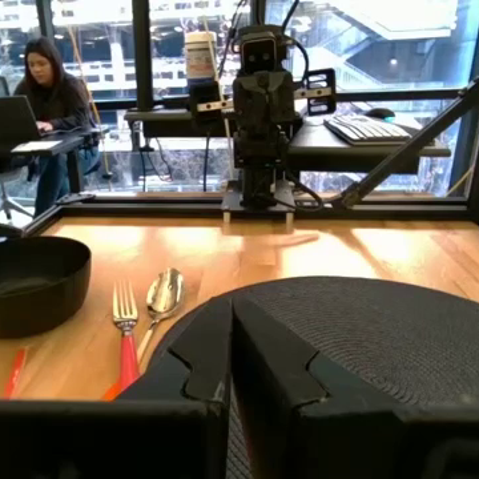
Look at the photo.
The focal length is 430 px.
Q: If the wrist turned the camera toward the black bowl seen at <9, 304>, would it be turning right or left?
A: left
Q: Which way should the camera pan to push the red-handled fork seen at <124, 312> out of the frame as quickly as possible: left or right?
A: right
